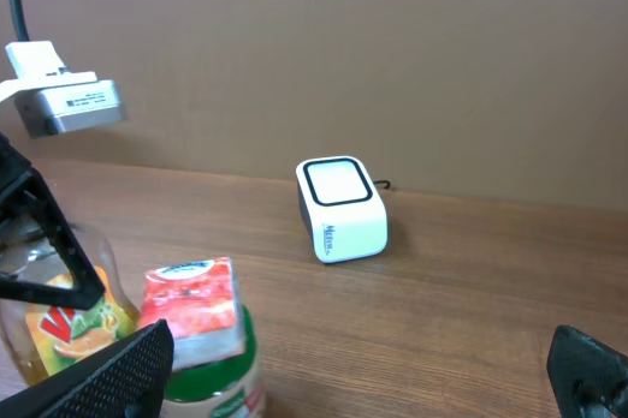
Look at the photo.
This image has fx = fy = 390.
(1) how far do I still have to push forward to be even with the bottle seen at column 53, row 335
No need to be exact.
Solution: 3 inches
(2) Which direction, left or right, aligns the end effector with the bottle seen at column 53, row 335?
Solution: Left
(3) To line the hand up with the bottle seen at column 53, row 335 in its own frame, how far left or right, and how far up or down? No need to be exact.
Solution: Left by 7 inches / down by 3 inches
